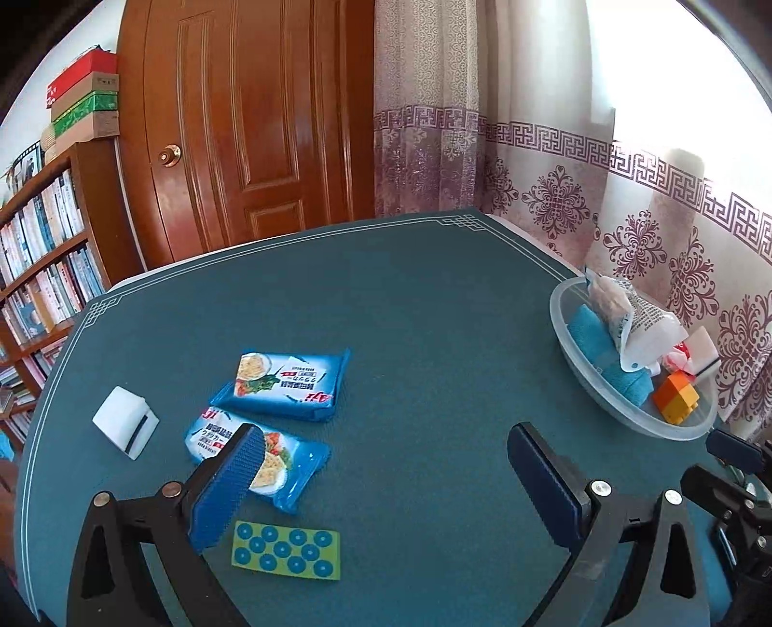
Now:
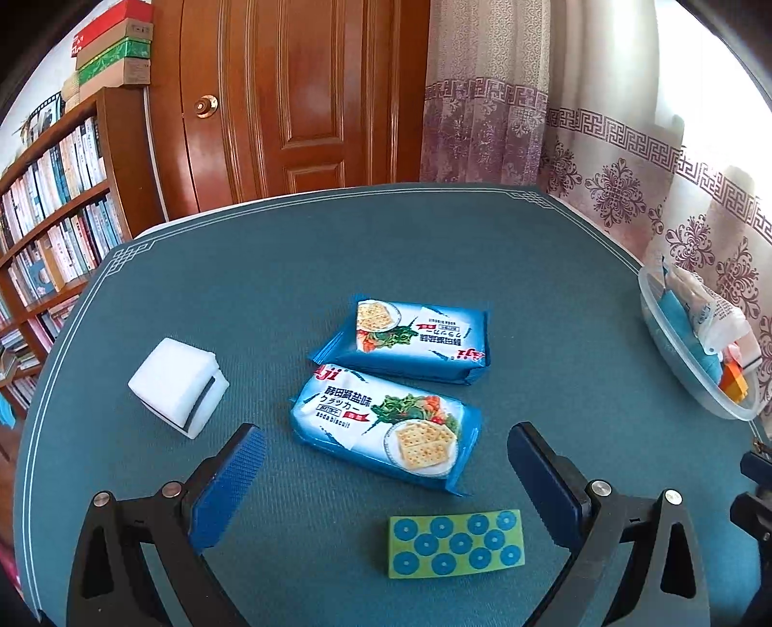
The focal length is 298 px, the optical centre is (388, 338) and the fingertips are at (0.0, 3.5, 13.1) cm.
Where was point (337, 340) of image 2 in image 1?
[229, 386]
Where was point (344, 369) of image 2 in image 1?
[221, 410]
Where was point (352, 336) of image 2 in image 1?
[234, 384]
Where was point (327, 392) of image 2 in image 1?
[207, 428]
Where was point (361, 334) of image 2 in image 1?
[238, 383]
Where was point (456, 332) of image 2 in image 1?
[312, 377]
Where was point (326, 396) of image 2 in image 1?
[206, 430]
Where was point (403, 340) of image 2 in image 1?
[267, 386]
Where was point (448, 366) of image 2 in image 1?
[298, 407]
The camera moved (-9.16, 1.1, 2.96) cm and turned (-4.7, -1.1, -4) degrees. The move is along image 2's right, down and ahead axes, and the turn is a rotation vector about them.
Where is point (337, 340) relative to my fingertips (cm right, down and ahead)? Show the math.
In image 1: (229, 386)
Lens distortion: too large to triangulate
Estimated depth ≈ 18.4 cm
Right of the camera = (x - centre x) · depth / focal length = (337 - 388) · 18.4 / 298 = -3.1 cm
Down from the camera = (y - centre y) · depth / focal length = (340 - 338) · 18.4 / 298 = 0.1 cm
Offset = (right, down, depth) - fingertips = (-3.1, 0.1, 18.4) - (0.0, 3.5, 13.1) = (-3.1, -3.4, 5.3) cm
Would closing now pinch that exact spot? no
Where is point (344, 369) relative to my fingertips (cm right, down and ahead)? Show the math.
In image 1: (221, 410)
Lens distortion: too large to triangulate
Estimated depth ≈ 15.3 cm
Right of the camera = (x - centre x) · depth / focal length = (344 - 388) · 15.3 / 298 = -2.3 cm
Down from the camera = (y - centre y) · depth / focal length = (369 - 338) · 15.3 / 298 = 1.6 cm
Offset = (right, down, depth) - fingertips = (-2.3, 1.6, 15.3) - (0.0, 3.5, 13.1) = (-2.3, -1.9, 2.2) cm
Would closing now pinch that exact spot? no
